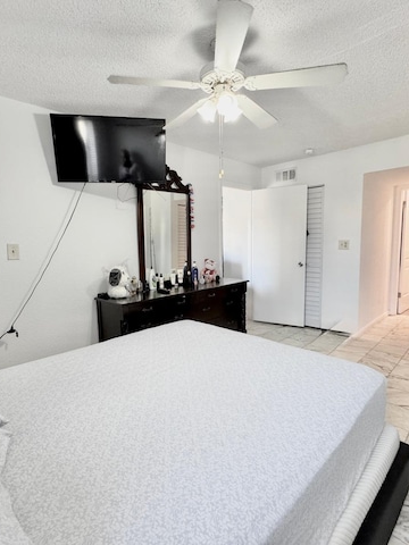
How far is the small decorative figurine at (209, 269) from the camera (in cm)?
347.7
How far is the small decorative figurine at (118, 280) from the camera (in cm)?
262.3
